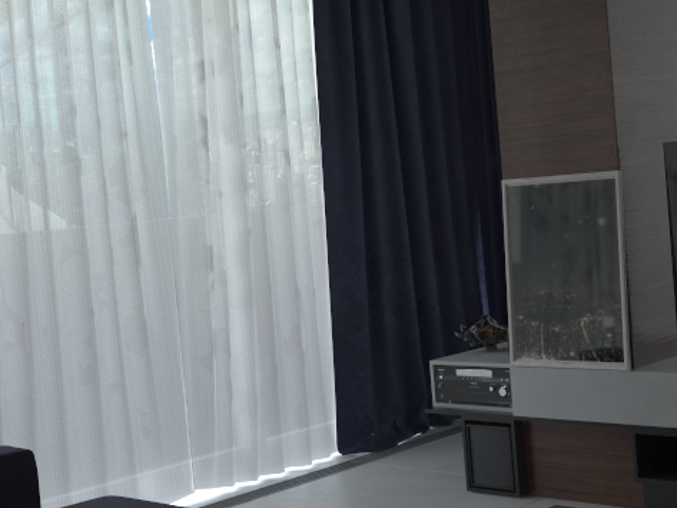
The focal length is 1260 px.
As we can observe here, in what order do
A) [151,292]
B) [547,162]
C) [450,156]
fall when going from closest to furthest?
[547,162]
[151,292]
[450,156]

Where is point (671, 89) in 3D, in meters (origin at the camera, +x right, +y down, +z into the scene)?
(1.25, -0.62, 4.74)

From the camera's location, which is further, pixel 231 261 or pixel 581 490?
pixel 231 261

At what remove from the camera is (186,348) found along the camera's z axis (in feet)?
17.0

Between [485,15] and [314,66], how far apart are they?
114 centimetres

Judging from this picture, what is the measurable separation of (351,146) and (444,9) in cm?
105

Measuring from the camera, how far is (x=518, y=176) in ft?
15.5

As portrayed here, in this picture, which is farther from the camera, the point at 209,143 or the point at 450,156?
the point at 450,156

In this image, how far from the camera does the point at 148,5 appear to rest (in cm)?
534

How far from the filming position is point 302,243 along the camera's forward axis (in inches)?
224

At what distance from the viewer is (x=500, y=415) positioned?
190 inches

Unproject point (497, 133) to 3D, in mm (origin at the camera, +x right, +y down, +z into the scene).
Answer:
(813, -616, 6479)

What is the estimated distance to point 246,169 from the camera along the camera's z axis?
538 cm

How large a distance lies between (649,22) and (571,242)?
0.86 m

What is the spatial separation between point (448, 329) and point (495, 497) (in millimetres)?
1662

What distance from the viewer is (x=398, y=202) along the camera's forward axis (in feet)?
20.0

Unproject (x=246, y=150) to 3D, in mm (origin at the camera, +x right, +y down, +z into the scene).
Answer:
(-398, -448, 5475)

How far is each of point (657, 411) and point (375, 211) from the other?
6.61ft

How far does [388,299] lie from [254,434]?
104 cm

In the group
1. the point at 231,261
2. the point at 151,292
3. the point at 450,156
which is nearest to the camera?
the point at 151,292

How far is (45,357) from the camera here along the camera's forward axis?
468 centimetres

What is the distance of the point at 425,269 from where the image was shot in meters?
6.23

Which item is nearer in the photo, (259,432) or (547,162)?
(547,162)
